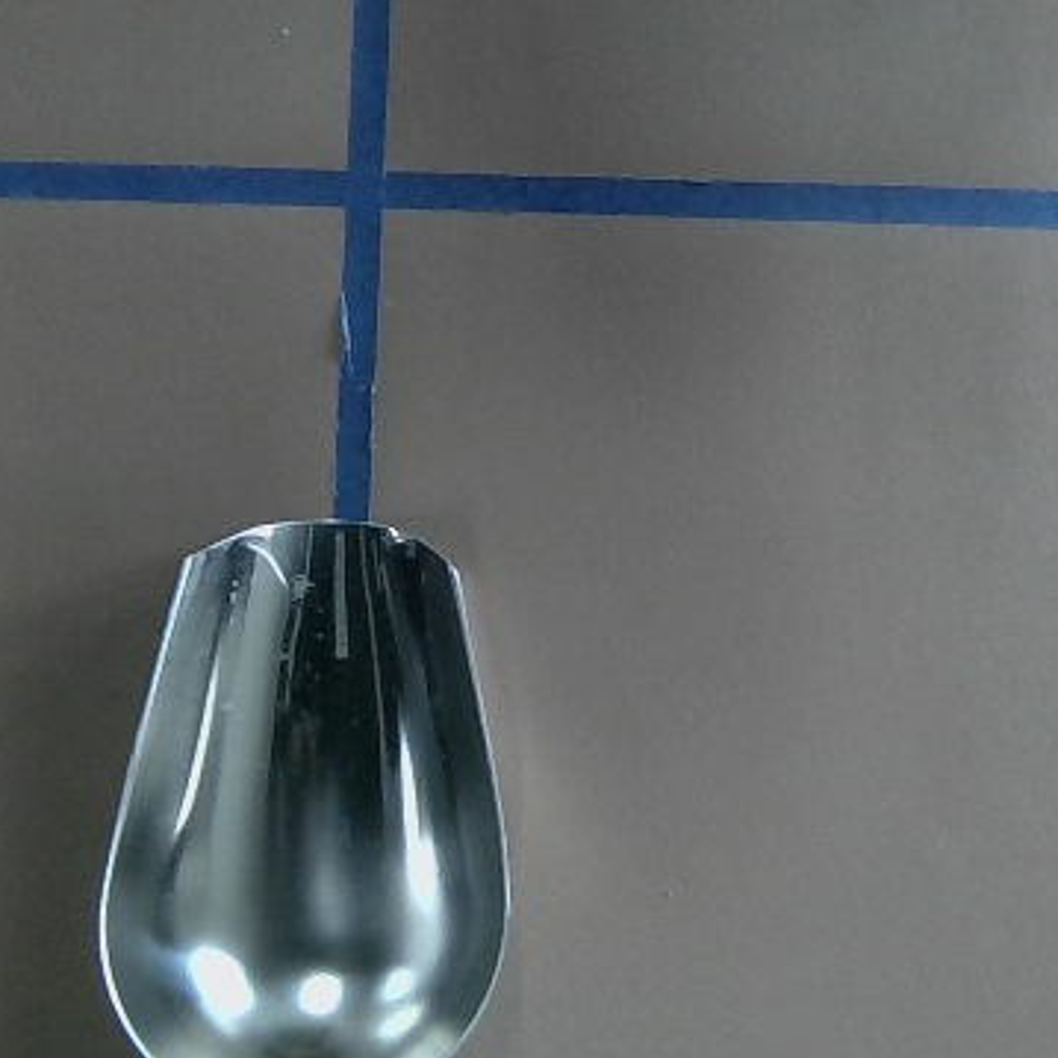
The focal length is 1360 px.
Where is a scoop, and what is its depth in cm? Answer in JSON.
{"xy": [305, 906], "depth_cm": 33.7}
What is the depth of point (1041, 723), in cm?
36.6
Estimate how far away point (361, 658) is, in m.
0.350
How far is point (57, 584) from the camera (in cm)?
37.0
